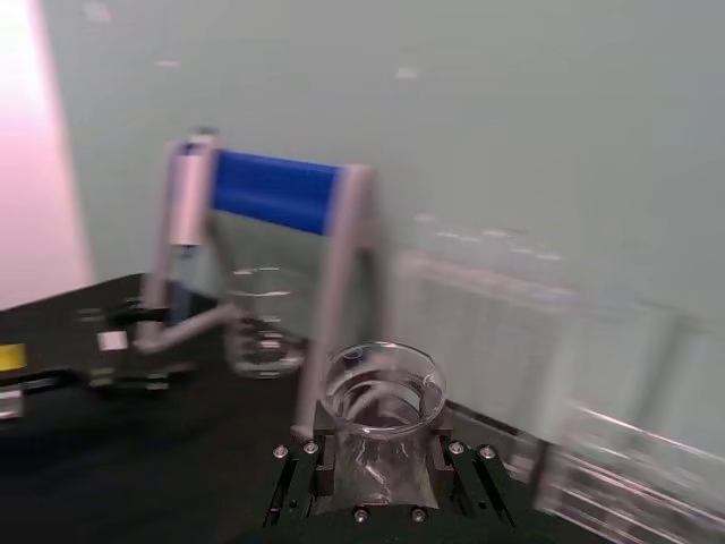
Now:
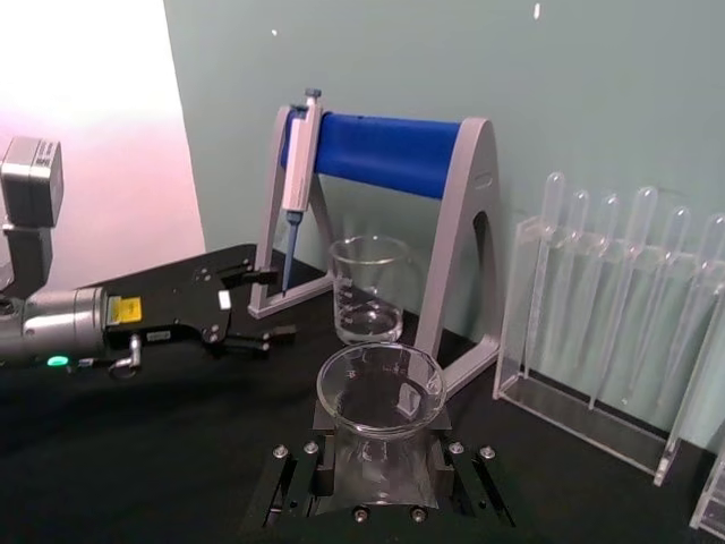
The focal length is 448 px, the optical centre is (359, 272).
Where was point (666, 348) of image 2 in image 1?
[523, 361]
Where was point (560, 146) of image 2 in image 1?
[433, 191]
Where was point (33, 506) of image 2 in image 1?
out of view
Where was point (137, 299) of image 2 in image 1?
[18, 346]
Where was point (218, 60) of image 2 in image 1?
[100, 85]
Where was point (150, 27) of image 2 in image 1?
[17, 42]
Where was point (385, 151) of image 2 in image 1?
[280, 190]
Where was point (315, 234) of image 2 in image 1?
[209, 265]
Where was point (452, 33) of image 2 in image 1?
[339, 86]
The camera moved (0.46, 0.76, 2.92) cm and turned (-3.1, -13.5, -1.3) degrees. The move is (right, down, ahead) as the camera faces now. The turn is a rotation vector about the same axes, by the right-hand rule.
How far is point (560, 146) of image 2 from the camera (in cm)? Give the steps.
Match in image 1: (433, 191)
Lens distortion: small
With the camera's turn undone = (433, 191) rotated by (3.1, 13.5, 1.3) degrees = (552, 162)
Shift in y = 162 - 146 = 16 px
Pixels from centre = 162 - 272 = -110 px
Depth = (focal length * move down - pixels from centre * move ahead) / shift = (448 * 0.76 - (-110) * 2.92) / 16 = (340.48 - (-321.2)) / 16 = 661.68 / 16 = 41.4 cm
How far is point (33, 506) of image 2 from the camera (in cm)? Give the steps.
Match in image 1: out of view, so can't triangulate
Estimated depth ≈ 34.5 cm
